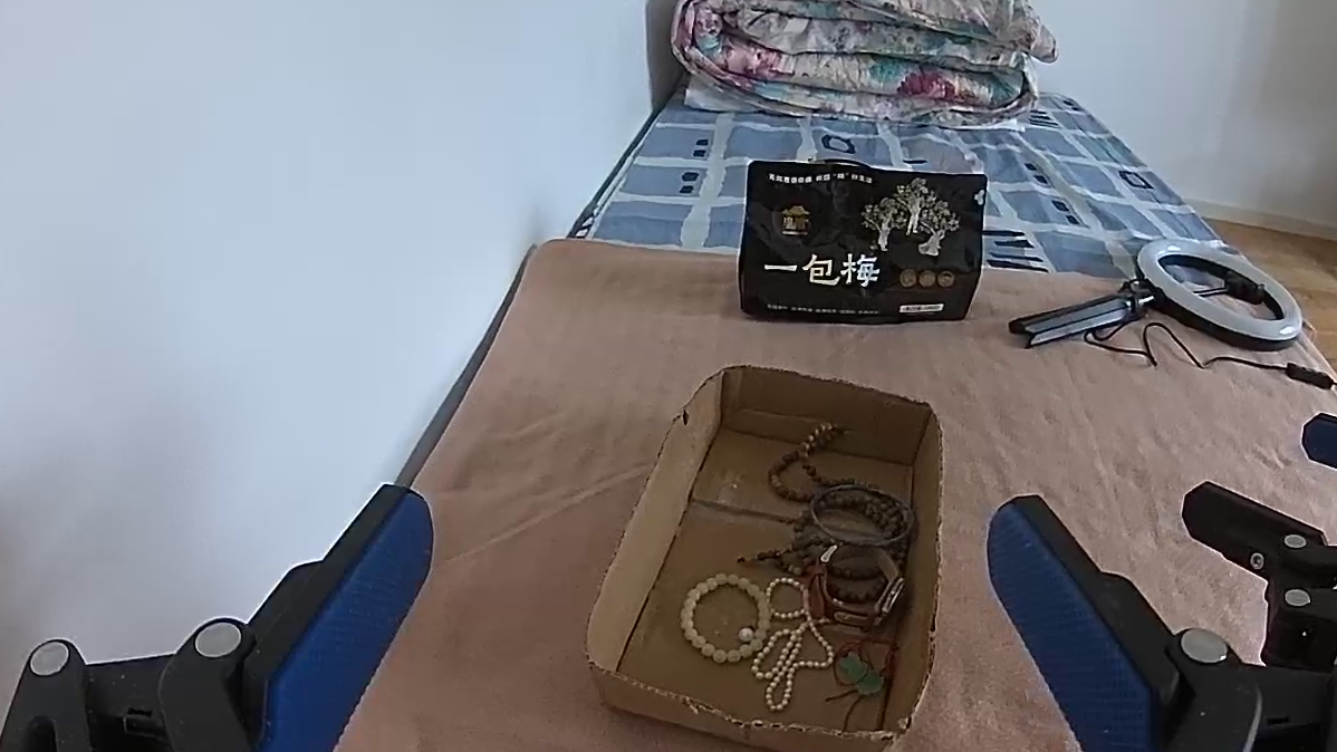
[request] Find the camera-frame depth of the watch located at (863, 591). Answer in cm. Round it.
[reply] ~40 cm
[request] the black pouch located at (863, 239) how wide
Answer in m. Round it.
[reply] ~0.15 m
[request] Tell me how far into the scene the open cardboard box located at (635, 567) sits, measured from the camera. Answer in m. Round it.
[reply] ~0.38 m
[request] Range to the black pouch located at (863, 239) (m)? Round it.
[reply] ~0.63 m
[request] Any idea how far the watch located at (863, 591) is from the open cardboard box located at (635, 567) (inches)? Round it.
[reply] ~6 in
